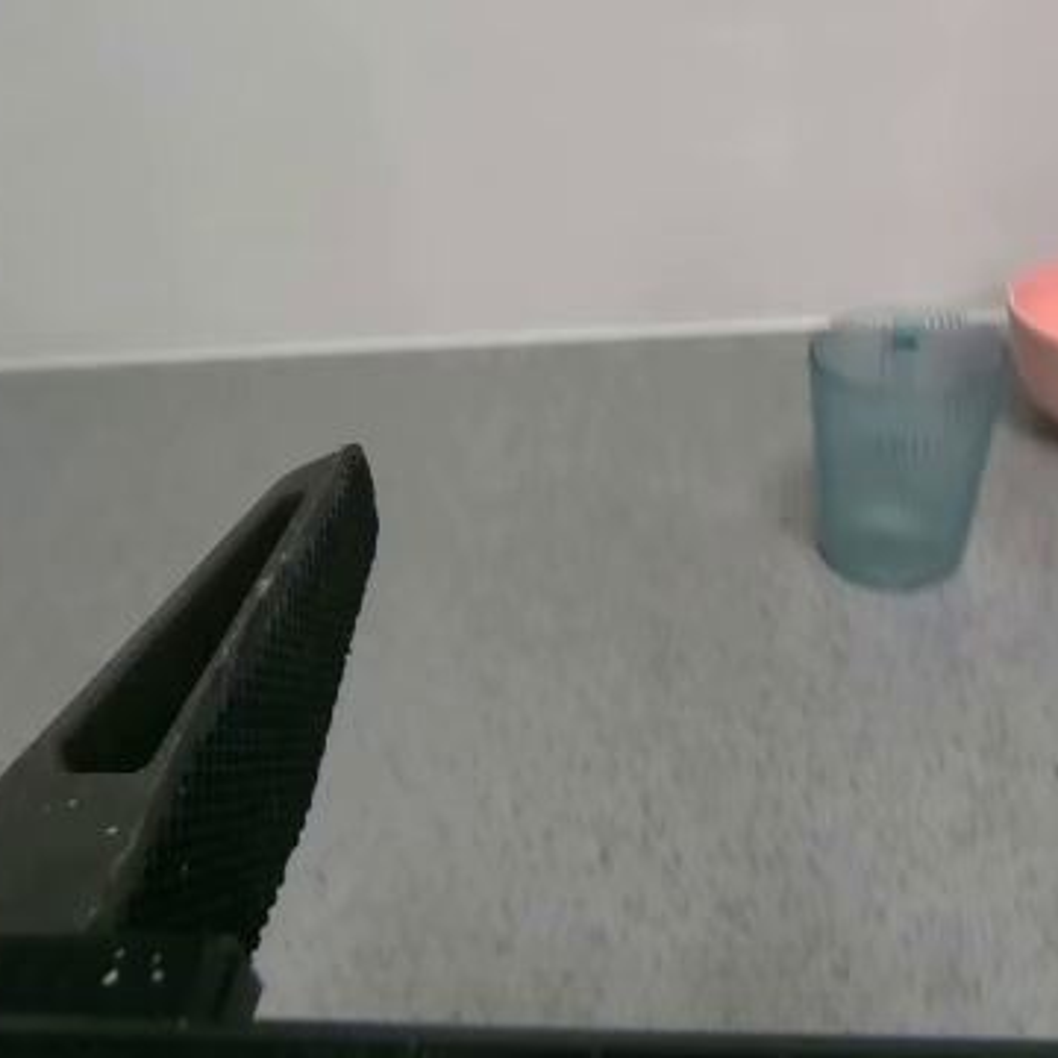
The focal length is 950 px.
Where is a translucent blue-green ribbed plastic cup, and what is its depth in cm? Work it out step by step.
Pixel: (874, 474)
Opposite edges: (907, 317), (918, 587)
Size in the image = sqrt((918 - 907)^2 + (587 - 317)^2) = 270 px
True size ≈ 12.9 cm
Distance from the camera = focal length * true size / size in the image = 950 * 12.9 / 270 = 45.4 cm
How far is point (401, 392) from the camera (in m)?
0.67
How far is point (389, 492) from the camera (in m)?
0.56
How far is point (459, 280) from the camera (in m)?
0.70
